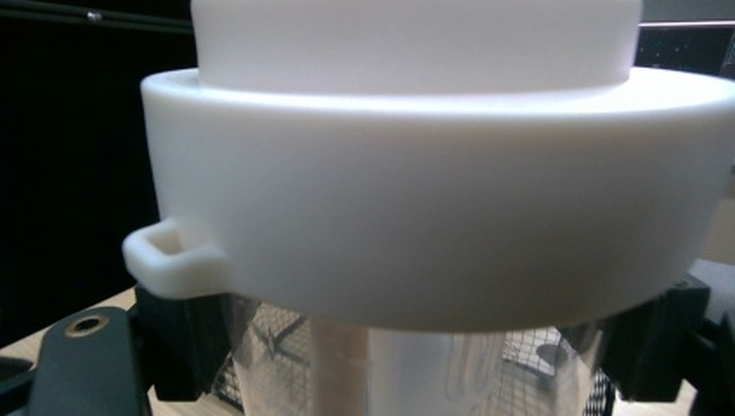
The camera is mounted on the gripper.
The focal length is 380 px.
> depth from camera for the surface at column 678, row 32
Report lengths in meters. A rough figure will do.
I'd estimate 1.51 m.
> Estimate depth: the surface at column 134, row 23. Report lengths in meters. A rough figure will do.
1.00 m, roughly.
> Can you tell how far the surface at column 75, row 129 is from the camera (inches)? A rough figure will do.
Looks like 37 in.
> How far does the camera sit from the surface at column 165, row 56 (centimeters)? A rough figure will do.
It's about 112 cm away.
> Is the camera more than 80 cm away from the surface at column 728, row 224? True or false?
True
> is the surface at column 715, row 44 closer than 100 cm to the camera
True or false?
False
